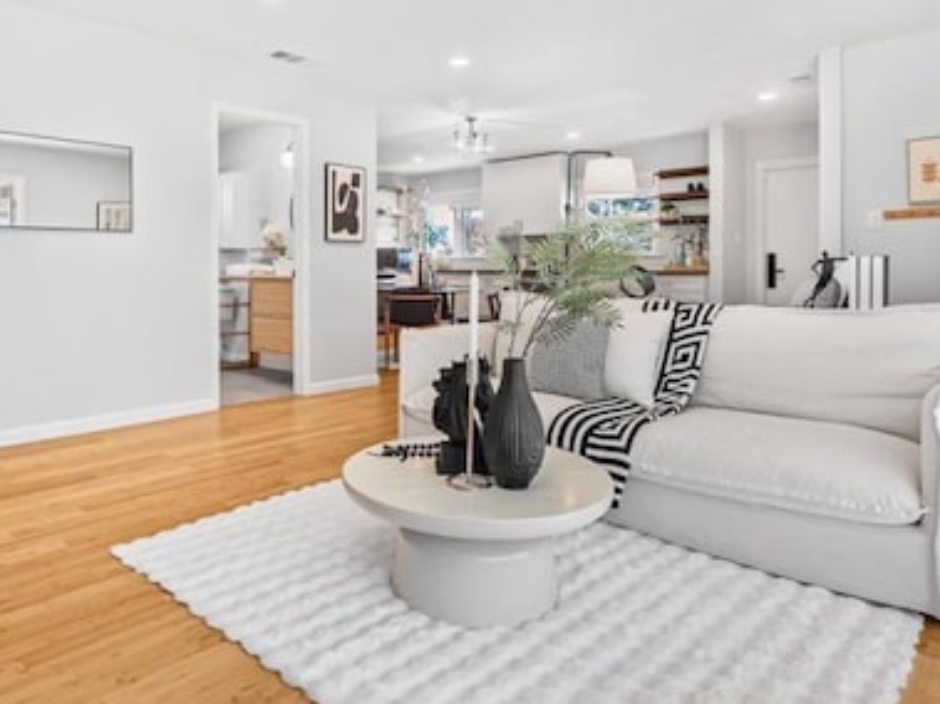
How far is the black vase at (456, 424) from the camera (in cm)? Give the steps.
Opposite edges: (465, 358), (457, 476)
Real size: about 34.4 cm
Size in the image = sqrt((465 - 457)^2 + (476 - 358)^2) = 118 px
Focal length: about 710 px
Depth = focal length * real size / size in the image = 710 * 34.4 / 118 = 207.0 cm
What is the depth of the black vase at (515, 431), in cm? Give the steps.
Opposite edges: (515, 357), (514, 489)
Real size: about 36.0 cm
Size in the image = sqrt((515 - 514)^2 + (489 - 357)^2) = 132 px
Depth = focal length * real size / size in the image = 710 * 36.0 / 132 = 193.6 cm
